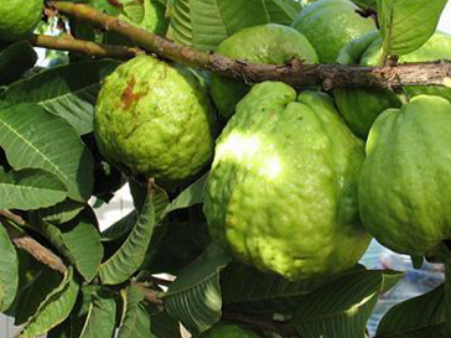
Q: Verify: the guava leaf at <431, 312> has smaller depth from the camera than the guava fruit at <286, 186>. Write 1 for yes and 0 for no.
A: 0
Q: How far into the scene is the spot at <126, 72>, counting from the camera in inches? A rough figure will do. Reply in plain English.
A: In camera coordinates, the spot at <126, 72> has a depth of 23 inches.
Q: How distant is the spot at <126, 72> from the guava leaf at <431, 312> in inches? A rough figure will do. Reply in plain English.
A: The distance of the guava leaf at <431, 312> from the spot at <126, 72> is about 9 inches.
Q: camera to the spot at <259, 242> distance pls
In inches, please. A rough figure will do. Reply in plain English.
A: The estimated depth of the spot at <259, 242> from the camera is 19 inches.
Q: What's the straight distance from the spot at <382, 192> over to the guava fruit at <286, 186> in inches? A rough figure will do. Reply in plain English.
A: The real-world distance between the spot at <382, 192> and the guava fruit at <286, 186> is approximately 2 inches.
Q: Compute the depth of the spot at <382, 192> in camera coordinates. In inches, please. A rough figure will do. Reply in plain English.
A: The distance between the lens and the spot at <382, 192> is 18 inches.
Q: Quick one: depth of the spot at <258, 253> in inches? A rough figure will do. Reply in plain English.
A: From where the picture was taken, the spot at <258, 253> is about 19 inches away.
